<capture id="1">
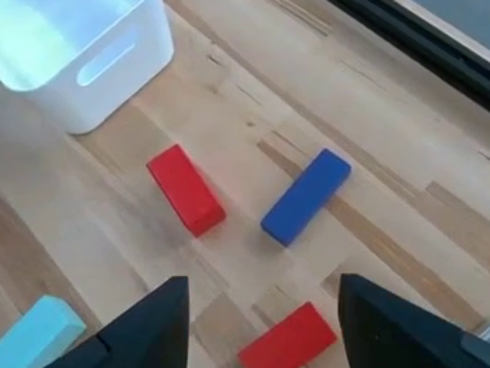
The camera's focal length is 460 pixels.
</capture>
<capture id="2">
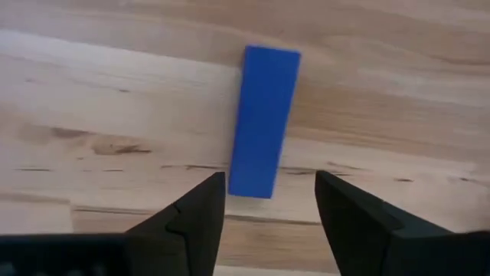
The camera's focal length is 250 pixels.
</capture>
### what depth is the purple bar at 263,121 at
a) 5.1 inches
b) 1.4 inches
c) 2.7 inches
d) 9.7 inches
a)

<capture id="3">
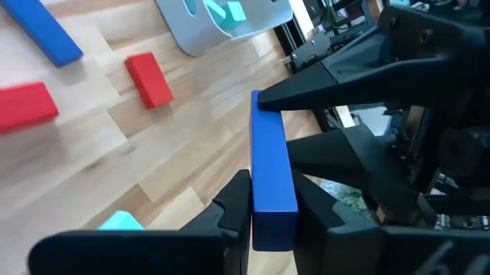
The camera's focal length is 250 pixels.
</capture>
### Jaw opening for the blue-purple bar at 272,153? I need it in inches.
0.6 inches.

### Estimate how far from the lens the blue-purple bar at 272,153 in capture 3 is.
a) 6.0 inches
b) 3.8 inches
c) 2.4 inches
b)

